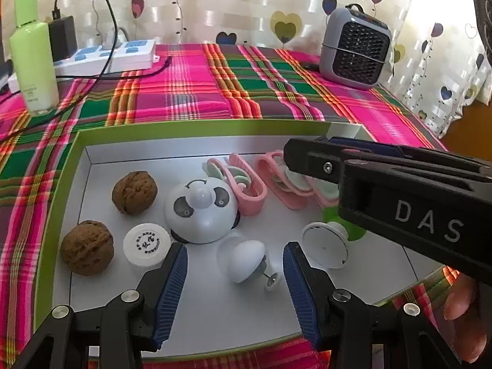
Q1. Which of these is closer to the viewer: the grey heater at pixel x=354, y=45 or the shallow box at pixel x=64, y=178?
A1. the shallow box

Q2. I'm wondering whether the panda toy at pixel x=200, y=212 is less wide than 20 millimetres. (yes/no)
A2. no

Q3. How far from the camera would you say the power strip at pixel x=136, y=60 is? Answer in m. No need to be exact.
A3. 0.29 metres

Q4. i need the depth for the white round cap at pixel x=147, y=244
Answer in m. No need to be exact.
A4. 0.12 metres

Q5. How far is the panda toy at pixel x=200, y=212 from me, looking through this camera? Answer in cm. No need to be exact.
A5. 14 centimetres

